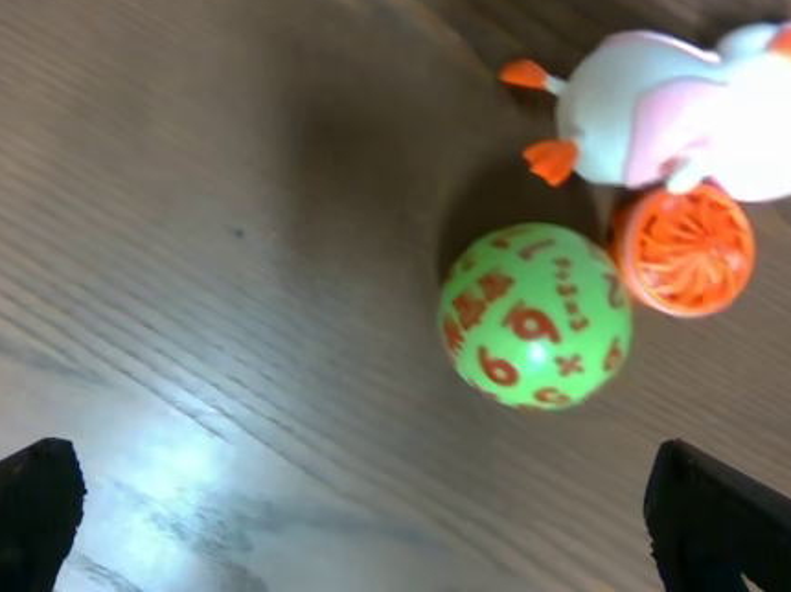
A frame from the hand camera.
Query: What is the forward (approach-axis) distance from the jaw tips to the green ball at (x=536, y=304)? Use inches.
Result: That'd be 3.6 in.
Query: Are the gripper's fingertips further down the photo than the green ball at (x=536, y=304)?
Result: Yes.
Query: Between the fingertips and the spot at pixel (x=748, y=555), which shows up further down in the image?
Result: In the image, the spot at pixel (x=748, y=555) appears further down.
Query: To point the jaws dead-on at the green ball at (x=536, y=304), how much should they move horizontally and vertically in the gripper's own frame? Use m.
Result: In the tool frame, pointing the fingers straight at the green ball at (x=536, y=304) calls for a shift of 0.058 m right and 0.022 m down.
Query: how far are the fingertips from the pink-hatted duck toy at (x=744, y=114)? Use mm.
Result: approx 197 mm
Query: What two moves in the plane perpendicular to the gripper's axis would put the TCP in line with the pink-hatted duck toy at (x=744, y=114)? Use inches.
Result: The gripper should go 5.4 in right and 1.1 in up.
